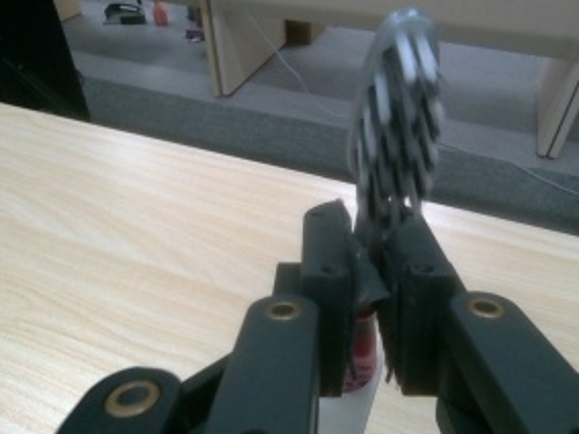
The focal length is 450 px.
### Distance from pixel (283, 91) to pixel (463, 351), in millimetres? Leave out the unit.
1762

### Would pixel (518, 295) be farther from the viewpoint than pixel (76, 189)?
No

### How far apart, point to point, are pixel (37, 306) and pixel (518, 295), in millimetres? Leave out the unit.
273

### How far is pixel (283, 91) from where the picture was taken, in millimetres? Leave out the unit.
1747

### Give me the range from the camera to pixel (37, 306). (in millimetres) Leave out the unit.
258

### What's the z-distance of pixel (404, 109) from the camera, in millimetres? Leave out the unit.
73

